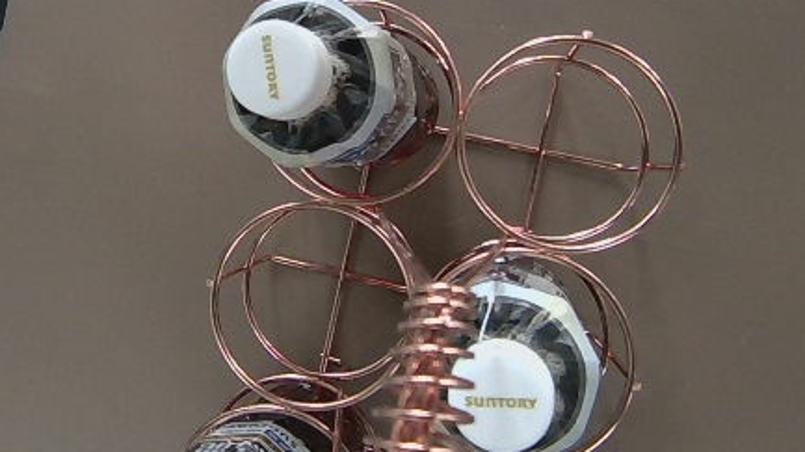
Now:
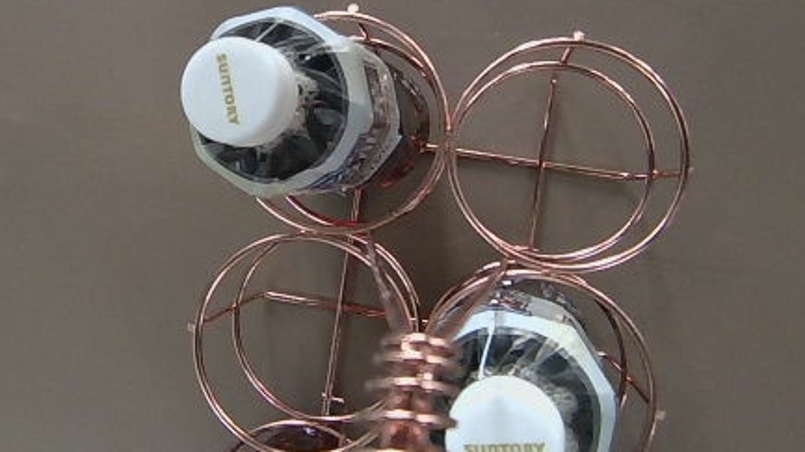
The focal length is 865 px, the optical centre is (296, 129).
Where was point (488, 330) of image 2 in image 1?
[488, 298]
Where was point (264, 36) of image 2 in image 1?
[302, 19]
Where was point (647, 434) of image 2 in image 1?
[624, 403]
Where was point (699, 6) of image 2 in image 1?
[694, 5]
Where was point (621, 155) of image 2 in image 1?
[617, 147]
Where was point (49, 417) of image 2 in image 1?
[64, 376]
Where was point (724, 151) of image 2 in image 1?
[711, 142]
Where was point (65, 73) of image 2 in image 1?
[88, 48]
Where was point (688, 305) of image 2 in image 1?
[673, 285]
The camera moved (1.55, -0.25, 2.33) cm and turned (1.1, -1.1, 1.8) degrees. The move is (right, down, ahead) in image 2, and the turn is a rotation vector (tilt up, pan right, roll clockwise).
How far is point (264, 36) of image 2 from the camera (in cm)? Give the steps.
Same point in image 1: (302, 19)
Lens distortion: small
Corrected for the turn = (302, 19) rotated by (-1.1, 1.1, -1.8) degrees = (315, 35)
Shift in x = 315 − 264 = 51 px
Pixels from centre = 315 − 296 = 19 px
Depth = (focal length × move right − pixels from centre × move ahead) ÷ shift = (865 × 1.55 − 19 × 2.33) ÷ 51 = (1340.75 − 44.27) ÷ 51 = 1296.48 ÷ 51 = 25.4 cm
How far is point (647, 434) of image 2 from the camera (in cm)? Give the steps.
Same point in image 1: (624, 403)
Lens distortion: small
Corrected for the turn = (624, 403) rotated by (-1.1, 1.1, -1.8) degrees = (654, 413)
Shift in y = 413 − 434 = -21 px
Pixels from centre = 413 − 129 = 284 px
Depth = (focal length × move down − pixels from centre × move ahead) ÷ shift = (865 × (-0.25) − 284 × 2.33) ÷ (-21) = (-216.25 − 661.72) ÷ (-21) = -877.97 ÷ (-21) = 41.8 cm
